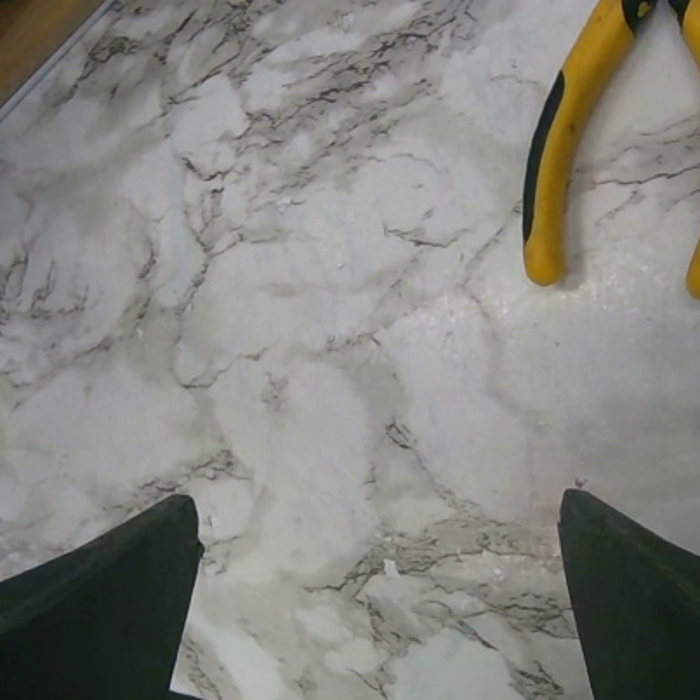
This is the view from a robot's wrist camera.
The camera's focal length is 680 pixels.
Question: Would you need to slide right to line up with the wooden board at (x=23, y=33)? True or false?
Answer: false

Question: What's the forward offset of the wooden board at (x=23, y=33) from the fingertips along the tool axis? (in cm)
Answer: 27.4 centimetres

